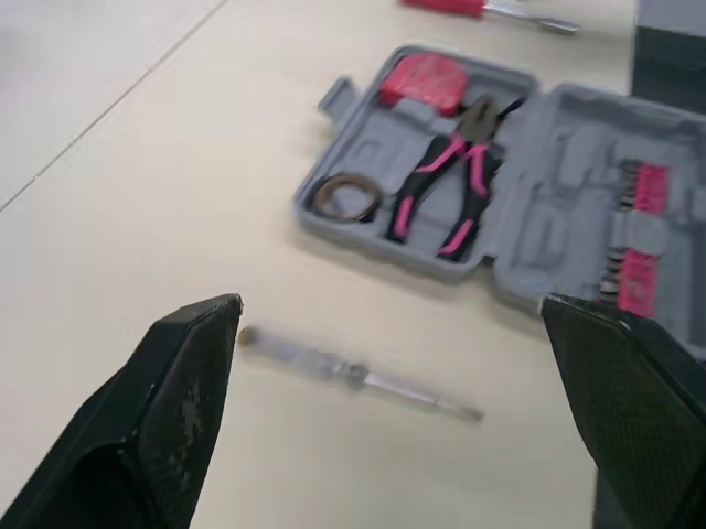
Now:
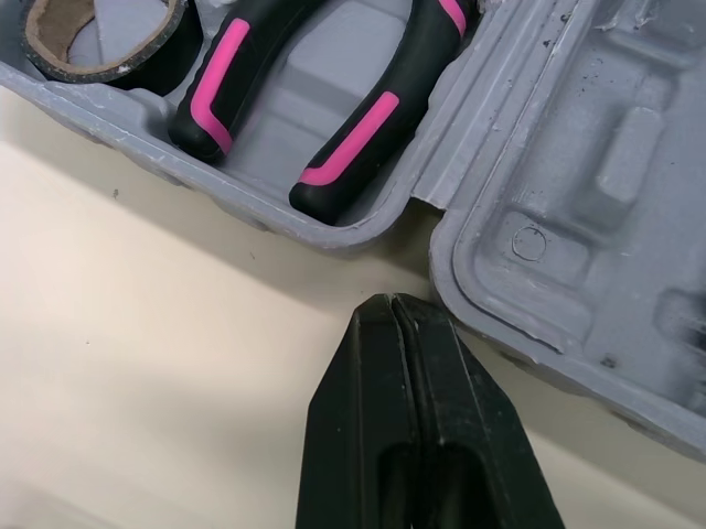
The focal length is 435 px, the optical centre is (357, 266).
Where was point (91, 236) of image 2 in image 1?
[274, 239]
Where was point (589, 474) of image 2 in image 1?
[480, 320]
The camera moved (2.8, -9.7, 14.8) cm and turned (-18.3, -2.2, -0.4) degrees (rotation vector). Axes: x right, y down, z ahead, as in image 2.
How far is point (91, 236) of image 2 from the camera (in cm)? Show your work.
In image 1: (274, 239)
Lens distortion: small
Corrected for the turn = (274, 239) rotated by (18.3, 2.2, 0.4) degrees = (286, 92)
Shift in x = 286 - 91 = 195 px
Pixels from centre = 286 - 357 = -71 px
Depth = (focal length * move right - pixels from centre * move ahead) / shift = (435 * 2.8 - (-71) * 14.8) / 195 = (1218 - (-1050.8)) / 195 = 2268.8 / 195 = 11.6 cm
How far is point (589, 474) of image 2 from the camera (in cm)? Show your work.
In image 1: (480, 320)
Lens distortion: small
Corrected for the turn = (480, 320) rotated by (18.3, 2.2, 0.4) degrees = (500, 180)
Shift in y = 180 - 474 = -294 px
Pixels from centre = 180 - 266 = -86 px
Depth = (focal length * move down - pixels from centre * move ahead) / shift = (435 * (-9.7) - (-86) * 14.8) / (-294) = (-4219.5 - (-1272.8)) / (-294) = -2946.7 / (-294) = 10.0 cm
